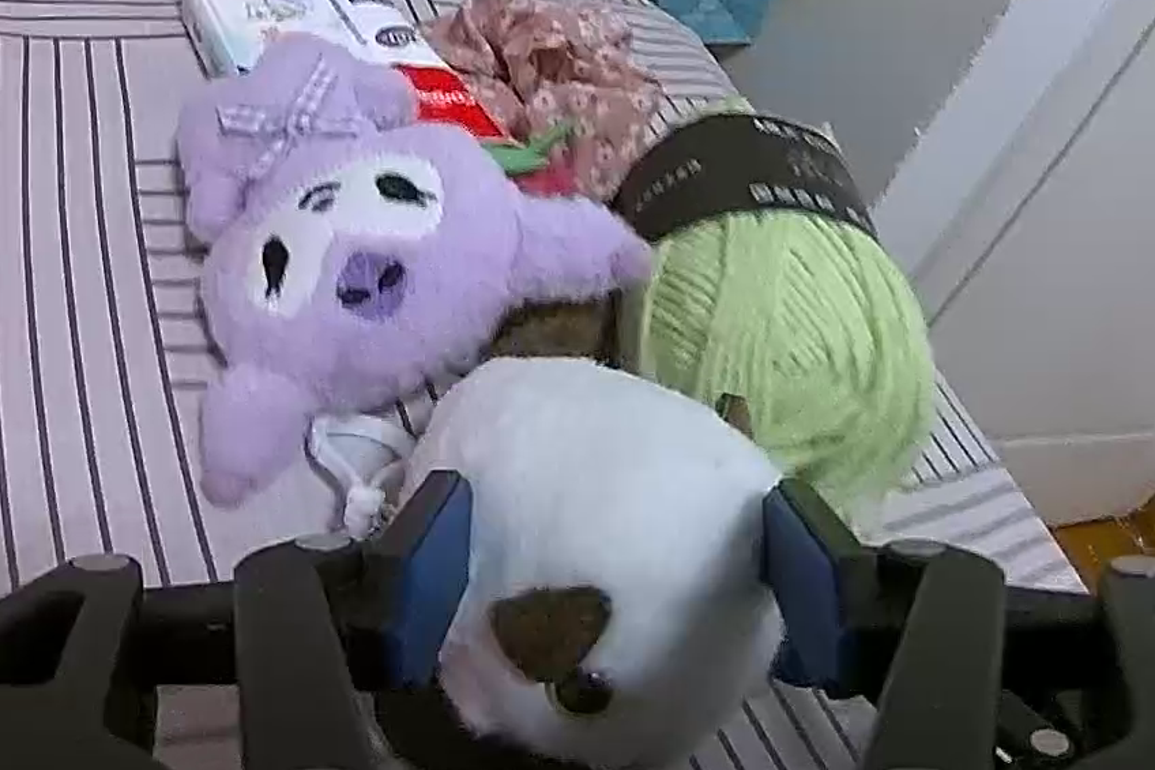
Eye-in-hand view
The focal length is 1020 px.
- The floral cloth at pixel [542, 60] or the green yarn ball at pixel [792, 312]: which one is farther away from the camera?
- The floral cloth.
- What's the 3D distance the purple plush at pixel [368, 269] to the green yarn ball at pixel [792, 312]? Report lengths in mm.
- That's roughly 96mm.
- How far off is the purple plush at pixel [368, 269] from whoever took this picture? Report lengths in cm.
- That's 21.4cm.
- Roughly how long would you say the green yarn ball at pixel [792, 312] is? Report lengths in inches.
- It's about 3.2in long.
